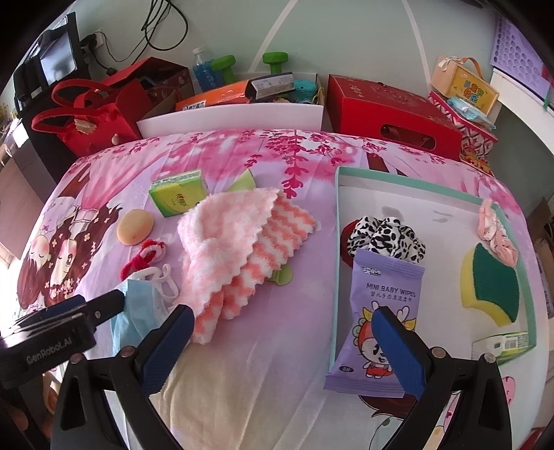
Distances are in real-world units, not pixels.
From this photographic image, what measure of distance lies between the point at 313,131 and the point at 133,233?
0.323 m

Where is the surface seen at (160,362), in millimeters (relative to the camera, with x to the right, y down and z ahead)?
(-50, 49, 68)

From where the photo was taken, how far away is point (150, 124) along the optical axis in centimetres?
35.2

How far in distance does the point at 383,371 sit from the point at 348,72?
709 millimetres

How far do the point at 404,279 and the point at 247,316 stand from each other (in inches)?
5.12

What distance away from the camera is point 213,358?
0.501ft

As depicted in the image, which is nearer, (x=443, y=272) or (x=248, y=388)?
(x=248, y=388)

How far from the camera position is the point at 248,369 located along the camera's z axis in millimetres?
149

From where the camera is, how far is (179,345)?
0.086 m

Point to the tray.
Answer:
[341, 208]

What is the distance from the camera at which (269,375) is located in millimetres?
147

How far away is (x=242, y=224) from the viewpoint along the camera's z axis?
0.613ft

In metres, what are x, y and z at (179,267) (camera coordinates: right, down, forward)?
(-0.103, 0.023, 0.199)

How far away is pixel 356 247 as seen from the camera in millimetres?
174

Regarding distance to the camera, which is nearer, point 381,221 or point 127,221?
point 381,221

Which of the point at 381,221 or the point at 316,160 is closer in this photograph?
the point at 381,221

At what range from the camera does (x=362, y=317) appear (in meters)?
0.124

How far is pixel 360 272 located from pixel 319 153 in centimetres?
21.5
